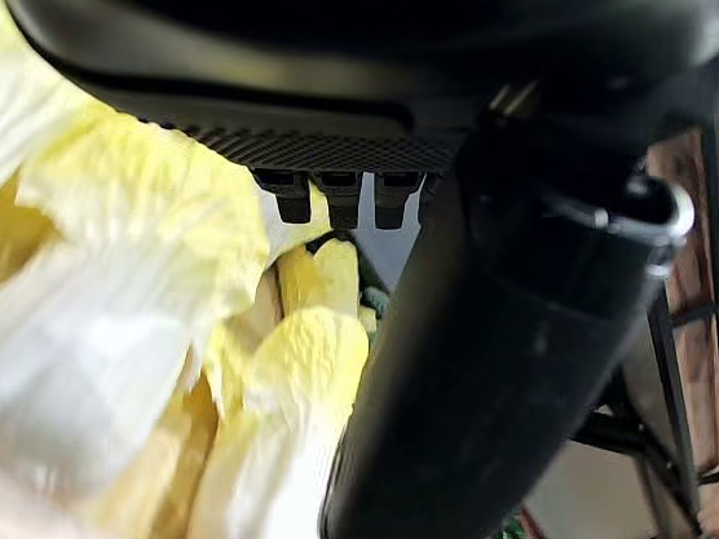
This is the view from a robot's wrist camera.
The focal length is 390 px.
What distance is there between pixel (117, 194) and pixel (461, 518)? A rough figure will do. Answer in a sentence. In the real scene, pixel (117, 194) and pixel (461, 518) are separated by 0.19m, point to point.
Checking: how far is pixel (283, 171) from my camera right now? A rough figure will do. Answer in a sentence. The camera is separated from pixel (283, 171) by 0.10m.
I'd like the distance from the camera to pixel (401, 447). A rough figure will do. Answer in a sentence. Looking through the camera, pixel (401, 447) is about 0.07m away.
How do pixel (461, 518) and pixel (401, 47) compare, which is closer to the camera? Answer in a sentence. For pixel (461, 518) versus pixel (401, 47), closer to the camera is pixel (401, 47).
how far away is pixel (347, 168) from the camera in this shot
A rough figure will do. Answer in a sentence. The camera sees pixel (347, 168) at a depth of 0.09m.
Distance from pixel (347, 168) to pixel (490, 486)? A rough figure will do. Answer in a sentence. distance from pixel (490, 486) to pixel (347, 168) is roughly 0.07m
Nearer to camera: pixel (117, 194), or pixel (490, 486)? Answer in a sentence. Of the two, pixel (117, 194) and pixel (490, 486), the one nearest the camera is pixel (490, 486).
